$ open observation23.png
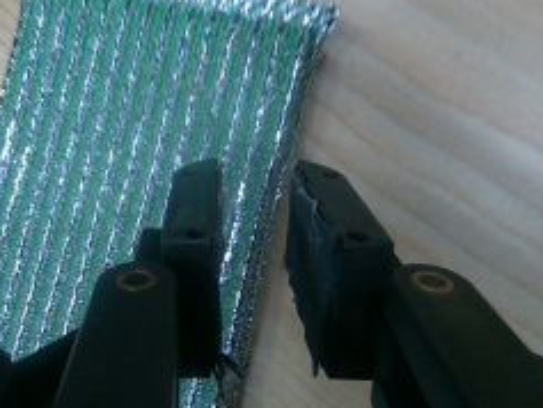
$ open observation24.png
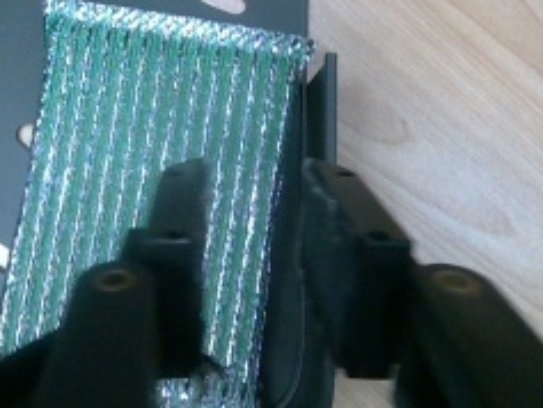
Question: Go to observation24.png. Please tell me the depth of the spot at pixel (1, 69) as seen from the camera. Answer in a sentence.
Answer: The spot at pixel (1, 69) appears at a camera distance of 16.7 cm.

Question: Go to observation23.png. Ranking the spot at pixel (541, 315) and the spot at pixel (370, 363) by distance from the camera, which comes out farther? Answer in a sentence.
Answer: As for the spot at pixel (541, 315) and the spot at pixel (370, 363), the farther away is the spot at pixel (541, 315).

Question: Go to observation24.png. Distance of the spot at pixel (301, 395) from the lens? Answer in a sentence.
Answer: The image puts the spot at pixel (301, 395) at a depth of 15.1 cm.

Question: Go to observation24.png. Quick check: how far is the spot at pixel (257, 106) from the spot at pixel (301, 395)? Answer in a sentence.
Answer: As the crow flies, the spot at pixel (257, 106) to the spot at pixel (301, 395) is 8.5 cm.

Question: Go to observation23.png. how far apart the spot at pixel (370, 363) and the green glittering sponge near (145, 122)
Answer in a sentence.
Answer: The actual distance between the spot at pixel (370, 363) and the green glittering sponge near (145, 122) is close to 9.6 cm.

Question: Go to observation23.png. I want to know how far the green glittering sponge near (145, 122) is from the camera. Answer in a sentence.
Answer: The distance from the camera to the green glittering sponge near (145, 122) is 14.5 cm.

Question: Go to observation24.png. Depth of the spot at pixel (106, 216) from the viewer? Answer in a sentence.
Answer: The distance between the lens and the spot at pixel (106, 216) is 14.3 cm.

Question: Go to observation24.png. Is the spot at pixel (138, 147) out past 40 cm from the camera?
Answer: no

